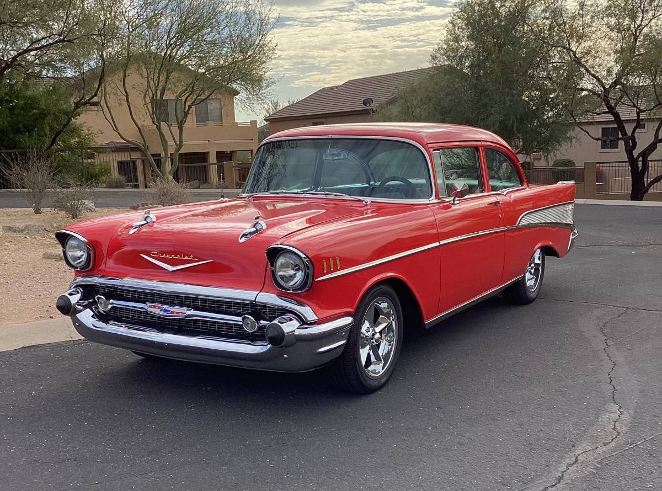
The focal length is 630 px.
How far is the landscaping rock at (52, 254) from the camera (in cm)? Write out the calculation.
Endpoints: (42, 255), (62, 255)
Physical size ≈ 27.4 cm
Size in the image = 62 − 42 = 20 px
Distance = focal length × physical size / size in the image = 630 × 27.4 / 20 = 863.1 cm
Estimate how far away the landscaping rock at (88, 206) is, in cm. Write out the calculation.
Endpoints: (79, 206), (95, 206)
Physical size ≈ 32.5 cm
Size in the image = 95 − 79 = 16 px
Distance = focal length × physical size / size in the image = 630 × 32.5 / 16 = 1279.7 cm
